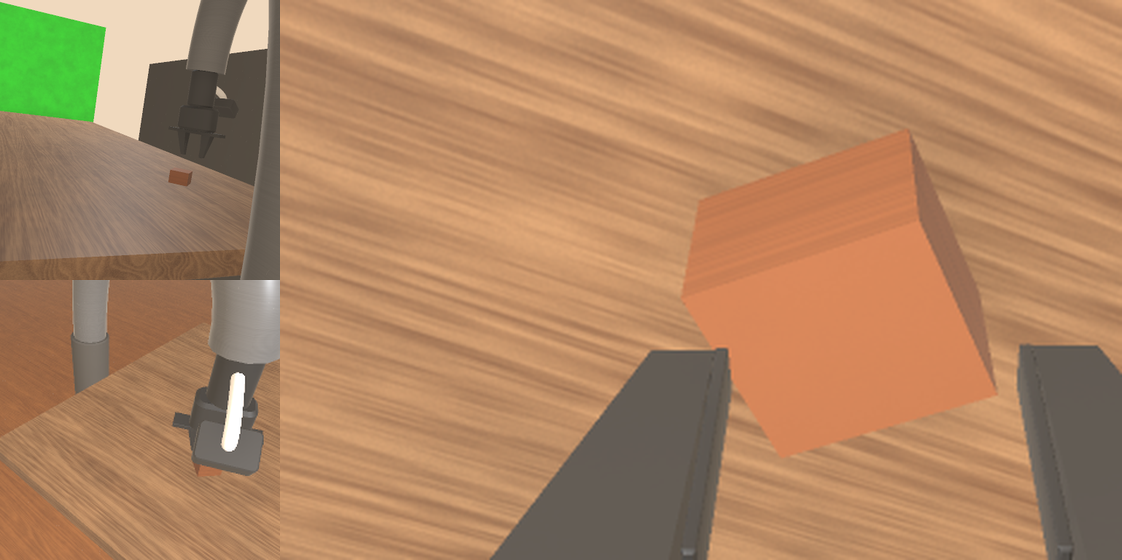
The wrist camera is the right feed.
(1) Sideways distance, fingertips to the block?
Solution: 0.4 cm left.
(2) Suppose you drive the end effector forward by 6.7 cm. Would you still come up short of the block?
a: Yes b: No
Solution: b: No
